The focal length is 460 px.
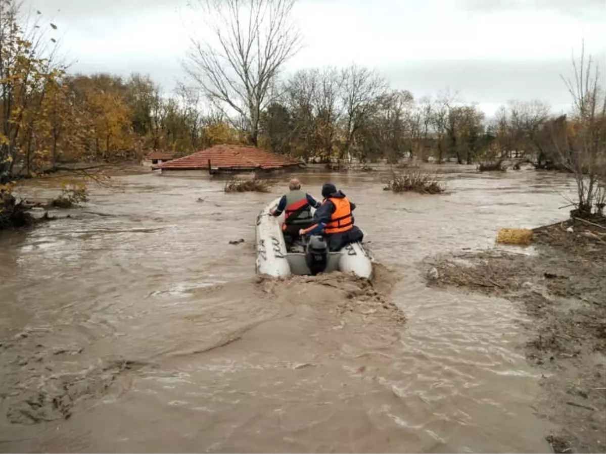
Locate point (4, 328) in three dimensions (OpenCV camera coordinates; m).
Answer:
(-3.20, 1.09, 4.90)

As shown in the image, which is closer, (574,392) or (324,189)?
(574,392)

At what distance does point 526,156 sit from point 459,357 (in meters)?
44.7

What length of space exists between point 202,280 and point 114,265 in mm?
1800

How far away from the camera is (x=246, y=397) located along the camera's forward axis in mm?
3571

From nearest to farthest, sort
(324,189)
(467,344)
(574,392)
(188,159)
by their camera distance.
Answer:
(574,392) → (467,344) → (324,189) → (188,159)

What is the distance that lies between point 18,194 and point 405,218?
14.4 m

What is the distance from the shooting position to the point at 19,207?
35.4ft

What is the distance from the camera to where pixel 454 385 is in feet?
12.4

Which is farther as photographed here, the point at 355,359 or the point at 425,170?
the point at 425,170

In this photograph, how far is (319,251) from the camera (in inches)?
243

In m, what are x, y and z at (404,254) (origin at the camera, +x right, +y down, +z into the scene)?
(1.87, 0.51, 8.46)

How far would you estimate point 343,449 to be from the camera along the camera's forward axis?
9.83ft

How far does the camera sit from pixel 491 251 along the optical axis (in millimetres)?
8404

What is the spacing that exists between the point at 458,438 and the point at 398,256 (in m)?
5.33

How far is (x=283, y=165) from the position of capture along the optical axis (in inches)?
1201

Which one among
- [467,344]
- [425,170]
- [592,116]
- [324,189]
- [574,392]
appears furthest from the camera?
[425,170]

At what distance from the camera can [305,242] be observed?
744 cm

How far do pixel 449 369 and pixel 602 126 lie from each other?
8728 mm

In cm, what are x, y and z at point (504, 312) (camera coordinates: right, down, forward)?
(237, 101, 537)

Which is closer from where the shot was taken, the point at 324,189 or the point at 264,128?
the point at 324,189

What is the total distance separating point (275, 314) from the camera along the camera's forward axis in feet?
16.8

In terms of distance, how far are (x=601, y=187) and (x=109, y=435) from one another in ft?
34.7
